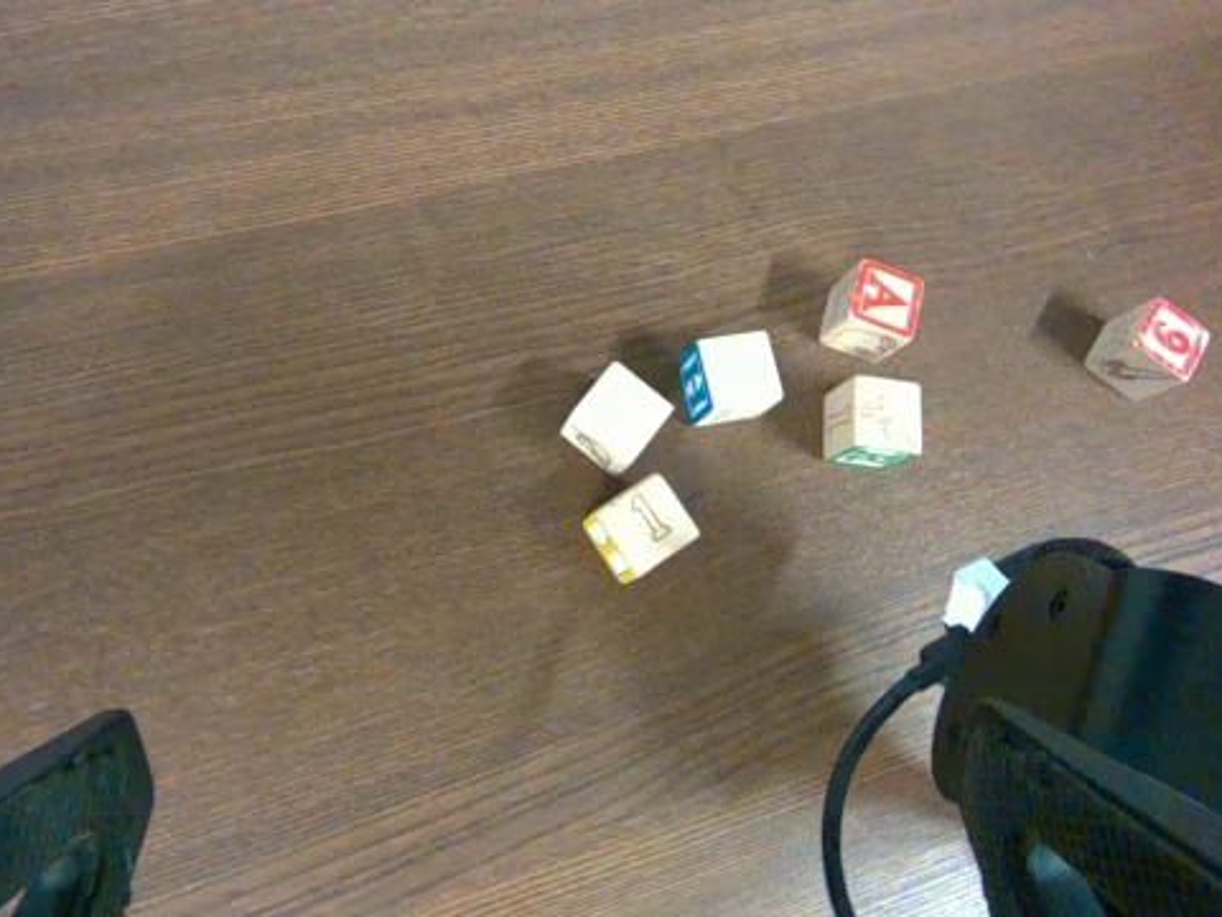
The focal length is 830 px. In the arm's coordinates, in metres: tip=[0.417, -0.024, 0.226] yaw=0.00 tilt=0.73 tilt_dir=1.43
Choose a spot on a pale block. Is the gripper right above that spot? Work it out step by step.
Pale block: at (640, 526)
Going straight down, the gripper lands at: (482, 704)
Offset right in the picture ≈ 0.057 m
Offset up in the picture ≈ 0.066 m
Picture right, in the arm's axes = (cos(yaw), sin(yaw)) = (cos(0.00), sin(0.00)) = (1.000, 0.000)
Picture up, in the arm's axes = (-sin(yaw), cos(yaw)) = (0.000, 1.000)
Move = offset right · picture right + offset up · picture up = 0.057 · (1.000, 0.000) + 0.066 · (0.000, 1.000) = (0.057, 0.066) m
Target = tip + move = (0.417, -0.024) + (0.057, 0.066) = (0.474, 0.042) m
Length of the move = √(0.057² + 0.066²) = 0.087 m
Lined up (within 0.02 m)? 0.087 ≥ 0.02, so no
